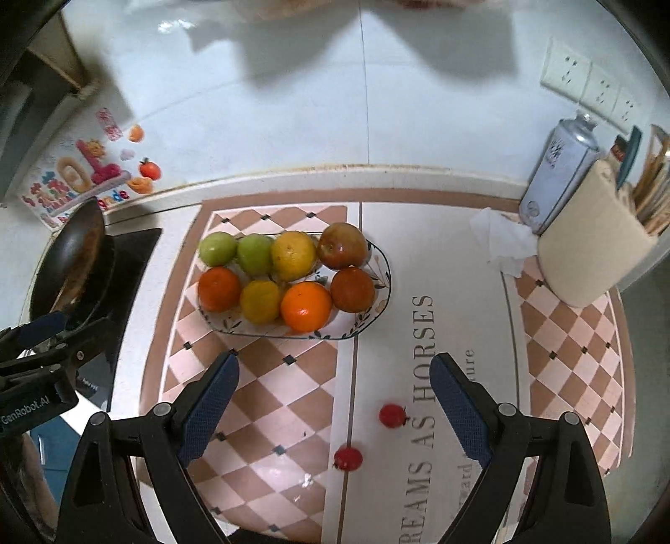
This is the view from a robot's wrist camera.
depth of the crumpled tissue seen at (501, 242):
35.0 cm
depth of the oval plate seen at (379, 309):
30.8 cm
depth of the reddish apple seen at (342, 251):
31.0 cm
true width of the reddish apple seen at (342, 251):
6.3 cm
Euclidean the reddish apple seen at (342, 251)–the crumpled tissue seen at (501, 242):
26.2 cm
